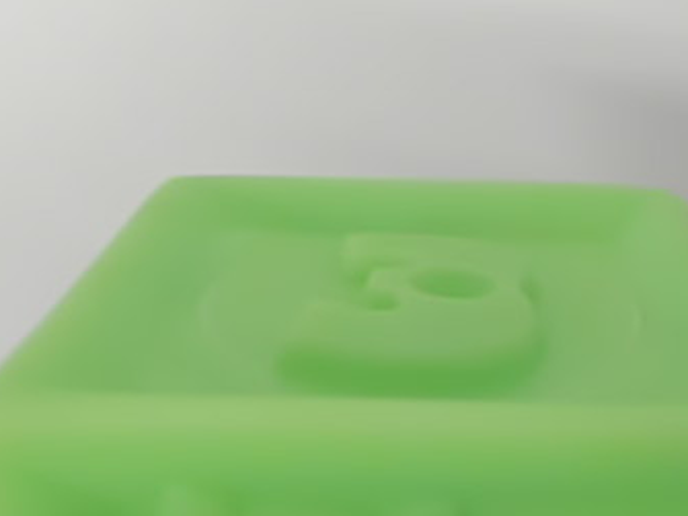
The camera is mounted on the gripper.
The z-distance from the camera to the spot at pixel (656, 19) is 20 cm.
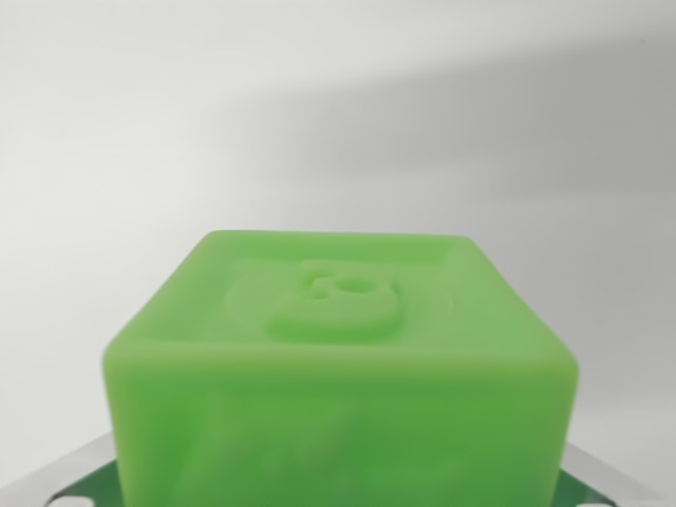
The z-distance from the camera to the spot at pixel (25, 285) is 29 cm.
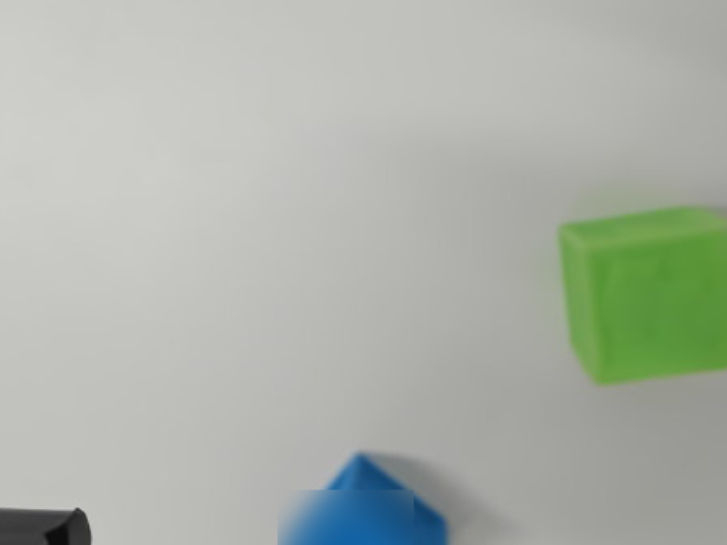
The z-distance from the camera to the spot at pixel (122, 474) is 38 cm.
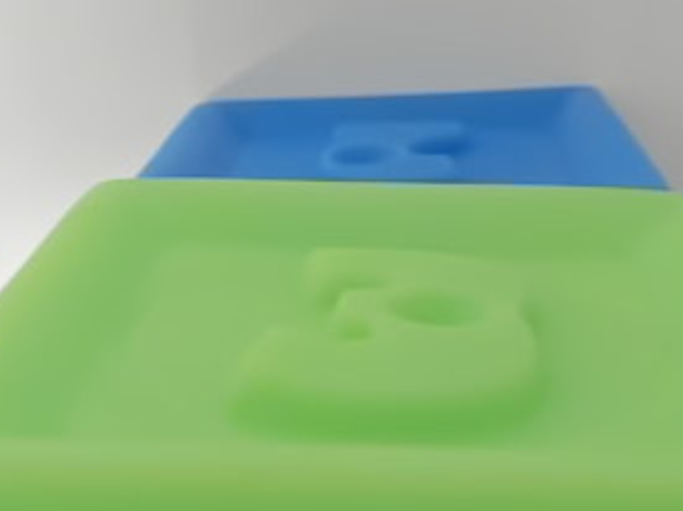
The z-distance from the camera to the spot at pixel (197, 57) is 16 cm.
